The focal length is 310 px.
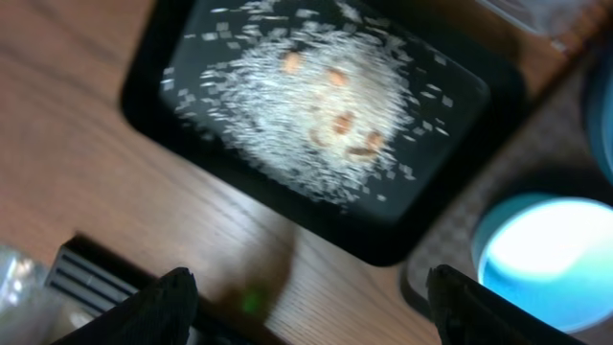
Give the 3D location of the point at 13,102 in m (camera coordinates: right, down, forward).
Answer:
(-0.280, -0.067, 0.293)

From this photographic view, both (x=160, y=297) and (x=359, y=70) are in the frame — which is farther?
(x=359, y=70)

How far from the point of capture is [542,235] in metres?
0.281

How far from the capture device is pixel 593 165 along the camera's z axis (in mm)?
265

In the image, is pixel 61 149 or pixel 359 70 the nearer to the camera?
pixel 359 70

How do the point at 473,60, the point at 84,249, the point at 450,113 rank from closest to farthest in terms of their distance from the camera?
the point at 473,60 < the point at 450,113 < the point at 84,249

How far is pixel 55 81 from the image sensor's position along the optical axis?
28.4cm

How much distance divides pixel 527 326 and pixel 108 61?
13.16 inches

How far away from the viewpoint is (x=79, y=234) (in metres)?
0.331

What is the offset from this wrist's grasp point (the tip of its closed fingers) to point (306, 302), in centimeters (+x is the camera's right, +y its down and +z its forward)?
(-0.1, 10.4, 23.7)

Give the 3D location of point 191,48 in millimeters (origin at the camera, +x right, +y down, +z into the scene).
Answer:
(-100, -106, 263)

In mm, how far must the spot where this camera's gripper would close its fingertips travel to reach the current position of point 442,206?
190

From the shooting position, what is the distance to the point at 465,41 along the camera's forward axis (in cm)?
22.0

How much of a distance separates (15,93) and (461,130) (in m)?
0.408

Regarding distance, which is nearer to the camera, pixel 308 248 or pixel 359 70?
pixel 359 70

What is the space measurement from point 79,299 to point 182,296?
338 millimetres

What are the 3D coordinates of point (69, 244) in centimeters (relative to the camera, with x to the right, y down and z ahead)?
(-25.1, 7.5, 32.2)

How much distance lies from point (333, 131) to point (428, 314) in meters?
0.212

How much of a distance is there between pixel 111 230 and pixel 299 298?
212 millimetres

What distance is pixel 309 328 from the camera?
34.2cm

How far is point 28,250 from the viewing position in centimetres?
34.3

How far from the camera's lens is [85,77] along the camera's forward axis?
280 millimetres

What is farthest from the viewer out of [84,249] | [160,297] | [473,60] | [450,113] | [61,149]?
[84,249]

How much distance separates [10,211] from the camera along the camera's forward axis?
0.329 m

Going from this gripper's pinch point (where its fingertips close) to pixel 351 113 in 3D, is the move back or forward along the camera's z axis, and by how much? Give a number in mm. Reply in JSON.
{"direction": "forward", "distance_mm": 165}

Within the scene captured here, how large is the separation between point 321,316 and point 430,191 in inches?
7.04

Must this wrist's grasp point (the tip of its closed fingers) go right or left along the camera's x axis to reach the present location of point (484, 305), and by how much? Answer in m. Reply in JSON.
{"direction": "right", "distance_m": 0.038}
